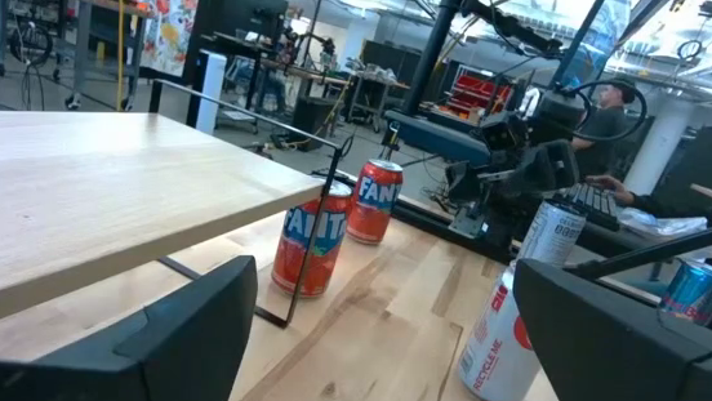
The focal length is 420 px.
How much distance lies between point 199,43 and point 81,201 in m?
3.614

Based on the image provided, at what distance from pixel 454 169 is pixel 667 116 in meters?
4.199

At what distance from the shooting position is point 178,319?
7.0cm

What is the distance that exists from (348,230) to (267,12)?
11.148ft

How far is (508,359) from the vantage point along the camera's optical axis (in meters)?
0.361

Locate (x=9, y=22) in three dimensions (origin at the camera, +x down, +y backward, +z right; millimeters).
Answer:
(-1180, -2708, -2297)

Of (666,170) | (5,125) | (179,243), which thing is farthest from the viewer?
(666,170)

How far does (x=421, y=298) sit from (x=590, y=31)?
811 millimetres

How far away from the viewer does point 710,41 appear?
360.1 cm

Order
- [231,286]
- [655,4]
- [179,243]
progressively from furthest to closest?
[655,4]
[179,243]
[231,286]

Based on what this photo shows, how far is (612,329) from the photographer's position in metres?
0.074

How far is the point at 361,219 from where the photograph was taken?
24.95 inches

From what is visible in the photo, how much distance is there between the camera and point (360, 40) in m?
4.105

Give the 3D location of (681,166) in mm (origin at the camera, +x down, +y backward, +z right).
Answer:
(-303, -3785, 2944)

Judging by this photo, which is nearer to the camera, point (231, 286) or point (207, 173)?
point (231, 286)

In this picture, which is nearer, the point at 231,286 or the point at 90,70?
the point at 231,286

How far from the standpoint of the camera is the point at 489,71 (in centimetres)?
371.3

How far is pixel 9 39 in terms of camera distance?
275.0cm

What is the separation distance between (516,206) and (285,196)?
0.541m

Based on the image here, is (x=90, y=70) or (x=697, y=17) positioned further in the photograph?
(x=697, y=17)

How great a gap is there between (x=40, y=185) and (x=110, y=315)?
0.599 feet

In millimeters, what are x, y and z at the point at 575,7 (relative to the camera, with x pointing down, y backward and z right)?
(-1430, -3092, 1625)

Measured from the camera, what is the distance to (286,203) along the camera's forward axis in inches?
11.85
